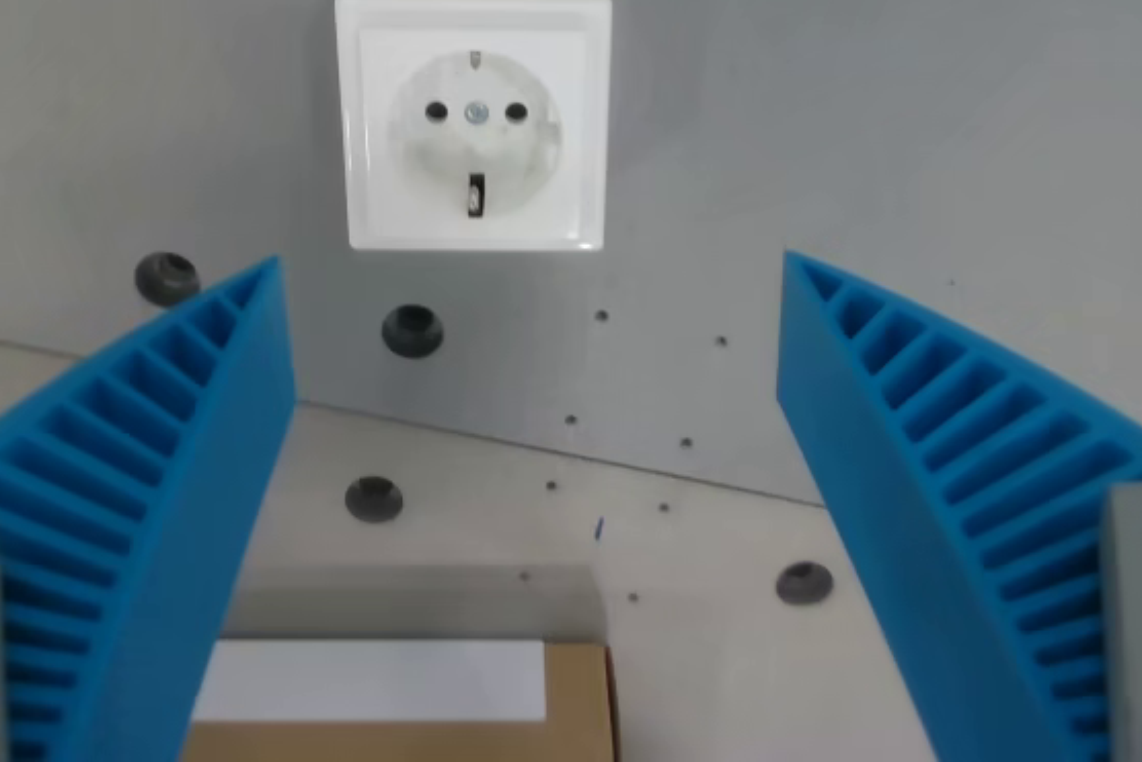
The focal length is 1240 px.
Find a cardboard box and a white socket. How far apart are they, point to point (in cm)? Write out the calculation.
Cardboard box: at (576, 730), depth ≈ 37.3 cm
White socket: at (471, 52), depth ≈ 27.7 cm
Gap across the image ≈ 18.7 cm
Depth gap = 37.3 − 27.7 = 9.6 cm
Total distance = √(gap across the image² + depth gap²) = √(18.7² + 9.6²) = 21.0 cm
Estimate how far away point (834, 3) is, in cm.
31.8
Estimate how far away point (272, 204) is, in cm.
34.3
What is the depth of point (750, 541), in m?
0.394
